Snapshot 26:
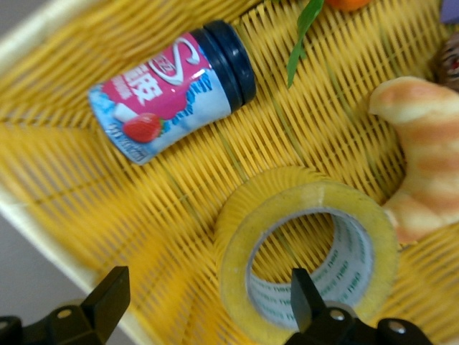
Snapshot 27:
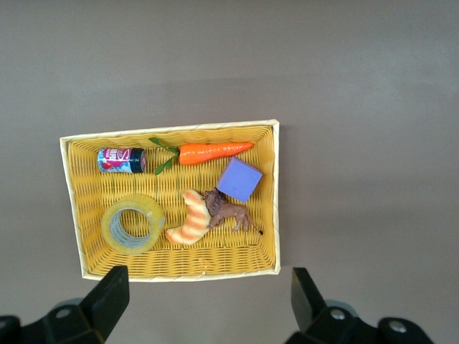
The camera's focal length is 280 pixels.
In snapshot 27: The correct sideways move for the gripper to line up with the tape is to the left.
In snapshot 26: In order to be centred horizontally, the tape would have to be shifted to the left.
